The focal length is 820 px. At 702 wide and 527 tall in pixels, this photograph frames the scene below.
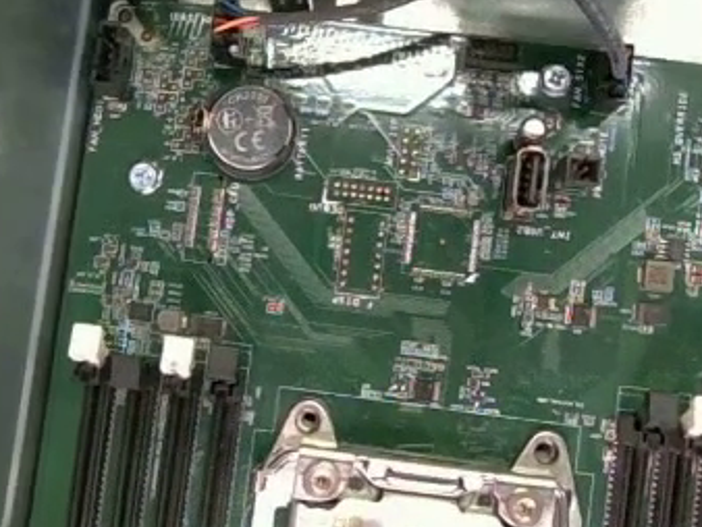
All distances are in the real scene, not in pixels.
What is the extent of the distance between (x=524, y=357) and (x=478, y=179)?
4.4 cm

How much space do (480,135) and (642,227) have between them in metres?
0.044

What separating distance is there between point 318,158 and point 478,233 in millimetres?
42

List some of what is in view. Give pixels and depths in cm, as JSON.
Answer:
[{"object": "motherboard", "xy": [501, 276], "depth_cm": 19.5}]

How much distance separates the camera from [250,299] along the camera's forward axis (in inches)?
7.69

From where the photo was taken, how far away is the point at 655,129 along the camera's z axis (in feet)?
0.646

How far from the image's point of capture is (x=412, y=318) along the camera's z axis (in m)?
0.195

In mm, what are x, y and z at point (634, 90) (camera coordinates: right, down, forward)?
(68, -41, 197)

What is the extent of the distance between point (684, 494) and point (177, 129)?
0.478 ft

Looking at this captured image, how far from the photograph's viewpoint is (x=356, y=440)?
19.3cm

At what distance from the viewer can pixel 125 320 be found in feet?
0.641

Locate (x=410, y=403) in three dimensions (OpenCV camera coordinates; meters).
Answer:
(0.014, 0.033, 0.193)

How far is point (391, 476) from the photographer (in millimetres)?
187

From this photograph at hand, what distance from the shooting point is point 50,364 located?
0.196 metres

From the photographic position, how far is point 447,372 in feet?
0.636

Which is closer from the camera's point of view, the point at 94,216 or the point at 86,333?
the point at 86,333
